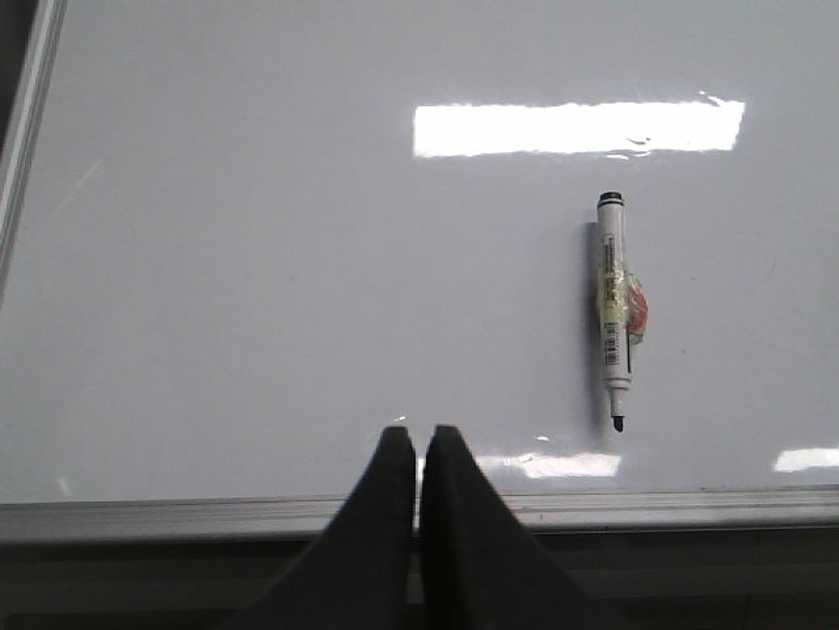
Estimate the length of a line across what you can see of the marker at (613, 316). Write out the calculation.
True span: about 13.5 cm
Edges: (611, 192), (616, 429)
Span in pixels = sqrt((616 - 611)^2 + (429 - 192)^2) = 237 px
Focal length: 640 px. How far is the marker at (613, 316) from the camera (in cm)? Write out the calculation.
Distance = focal length * true span / span in pixels = 640 * 13.5 / 237 = 36.5 cm
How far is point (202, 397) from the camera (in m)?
0.343
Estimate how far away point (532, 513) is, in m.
0.336
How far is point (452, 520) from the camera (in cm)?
8.2
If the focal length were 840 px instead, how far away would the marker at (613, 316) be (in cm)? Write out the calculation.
Distance = focal length * true span / span in pixels = 840 * 13.5 / 237 = 47.8 cm
